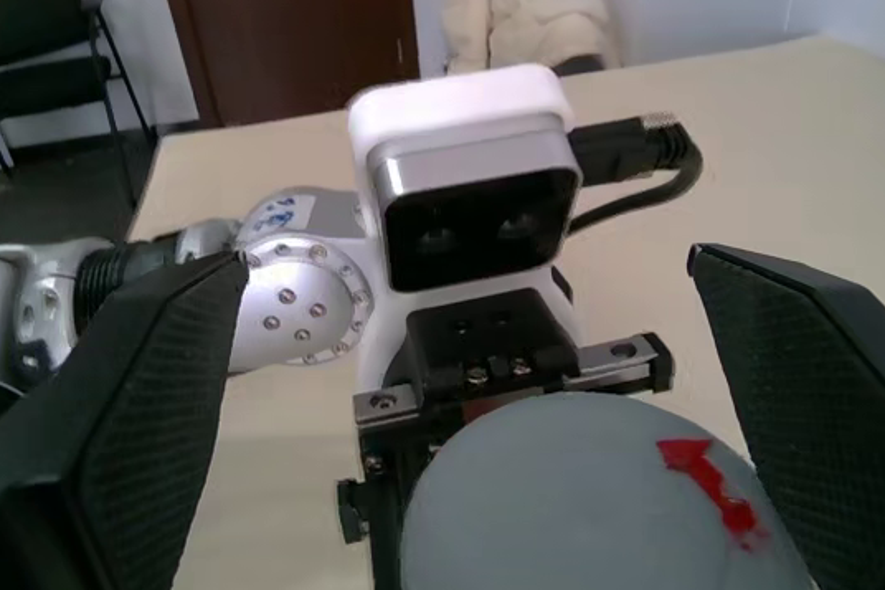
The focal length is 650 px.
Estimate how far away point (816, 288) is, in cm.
7.5
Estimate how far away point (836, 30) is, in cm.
77.3
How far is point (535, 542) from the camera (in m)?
0.078
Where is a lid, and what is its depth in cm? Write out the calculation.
Position in the image: (598, 496)
Endpoints: (410, 502), (770, 502)
Span in the image = 770 − 410 = 360 px
Physical span ≈ 4.7 cm
Depth = focal length × physical span / span in the image = 650 × 4.7 / 360 = 8.5 cm
